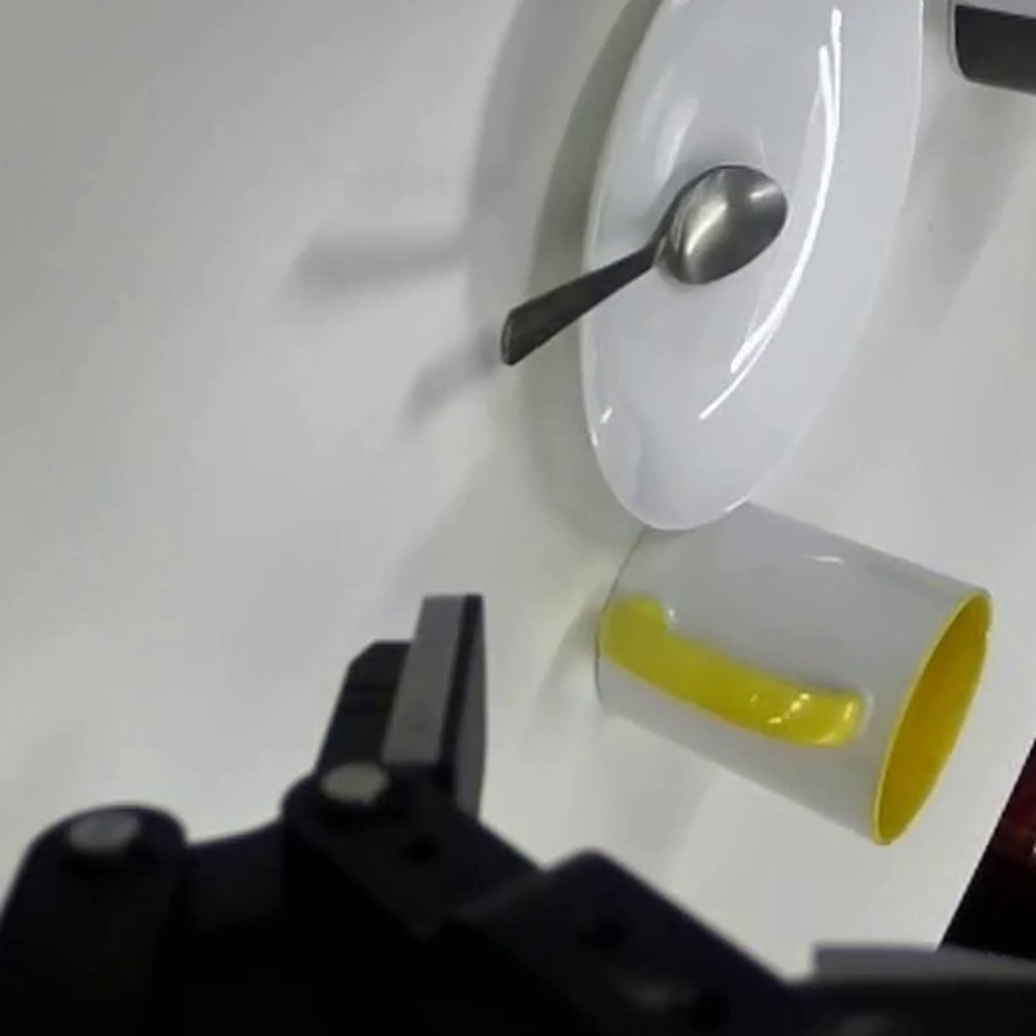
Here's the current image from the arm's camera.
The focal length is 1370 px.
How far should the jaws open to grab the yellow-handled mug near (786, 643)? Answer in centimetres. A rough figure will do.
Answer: 8 centimetres
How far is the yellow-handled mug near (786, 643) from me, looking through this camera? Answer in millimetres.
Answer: 391 millimetres
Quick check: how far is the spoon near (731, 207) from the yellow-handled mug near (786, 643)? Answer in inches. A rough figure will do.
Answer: 5 inches
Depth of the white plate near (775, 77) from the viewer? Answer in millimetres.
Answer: 387 millimetres
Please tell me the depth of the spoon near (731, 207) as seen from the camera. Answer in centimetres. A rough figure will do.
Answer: 37 centimetres
